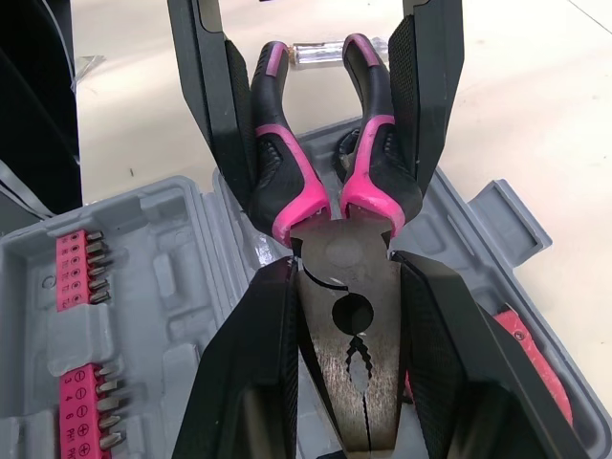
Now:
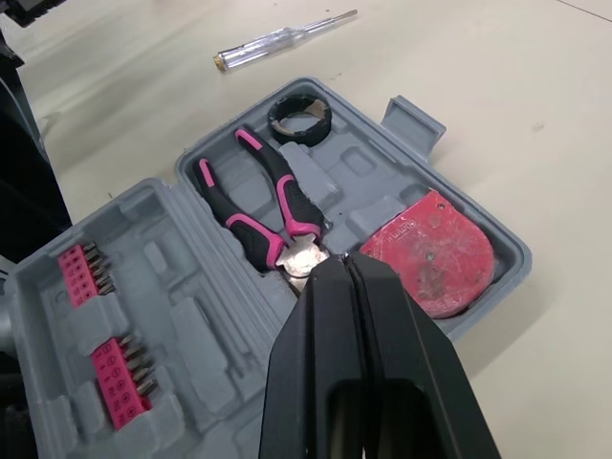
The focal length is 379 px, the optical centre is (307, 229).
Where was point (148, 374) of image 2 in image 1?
[118, 422]
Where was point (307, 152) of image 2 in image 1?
hidden
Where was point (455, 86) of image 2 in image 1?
[561, 174]
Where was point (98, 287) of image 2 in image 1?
[90, 291]
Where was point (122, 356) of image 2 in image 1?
[95, 390]
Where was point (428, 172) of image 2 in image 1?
[512, 284]
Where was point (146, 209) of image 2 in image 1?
[169, 210]
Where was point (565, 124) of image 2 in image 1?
out of view
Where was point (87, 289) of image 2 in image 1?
[78, 290]
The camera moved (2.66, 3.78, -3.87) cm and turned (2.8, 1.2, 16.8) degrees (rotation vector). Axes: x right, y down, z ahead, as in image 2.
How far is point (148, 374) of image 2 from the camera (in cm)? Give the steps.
In image 1: (118, 422)
Lens distortion: small
With the camera's turn undone = (118, 422) rotated by (-2.8, -1.2, -16.8) degrees = (172, 498)
Parallax in y = 498 - 374 = 124 px
Pixels from centre = 498 - 229 = 269 px
Depth = (focal length × move down - pixels from centre × move ahead) / parallax = (379 × 3.78 - 269 × (-3.87)) / 124 = (1432.62 - (-1041.03)) / 124 = 2473.65 / 124 = 19.9 cm
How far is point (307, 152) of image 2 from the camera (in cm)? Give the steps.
In image 1: hidden, so can't triangulate
Depth by eye ≈ 24.9 cm
